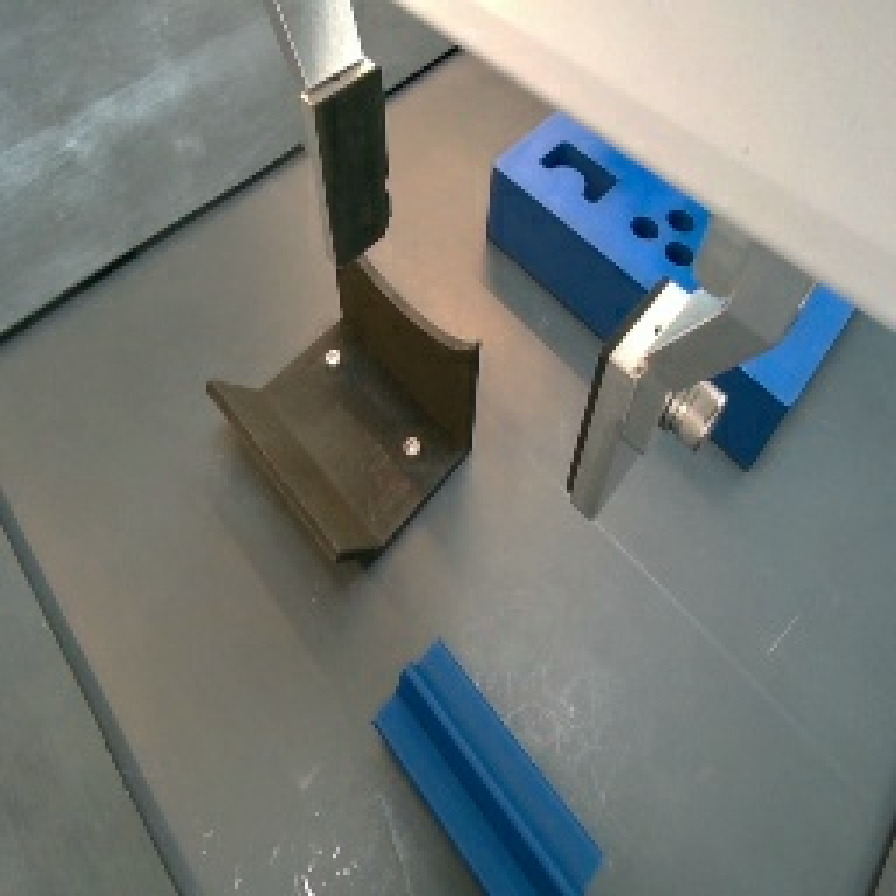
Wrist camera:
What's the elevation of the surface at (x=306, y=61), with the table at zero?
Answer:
21.3 centimeters
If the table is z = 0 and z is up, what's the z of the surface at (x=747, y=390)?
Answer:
4.2 centimeters
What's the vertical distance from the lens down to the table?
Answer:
28.6 centimeters
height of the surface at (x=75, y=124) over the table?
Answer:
5.9 centimeters
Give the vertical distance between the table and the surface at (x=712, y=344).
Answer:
21.7 centimeters
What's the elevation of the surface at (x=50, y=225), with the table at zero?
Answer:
3.1 centimeters
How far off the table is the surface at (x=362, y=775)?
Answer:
0.0 centimeters
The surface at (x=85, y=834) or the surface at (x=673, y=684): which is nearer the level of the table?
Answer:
the surface at (x=673, y=684)
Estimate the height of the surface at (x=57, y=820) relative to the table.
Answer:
3.0 centimeters
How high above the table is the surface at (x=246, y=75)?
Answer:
4.4 centimeters
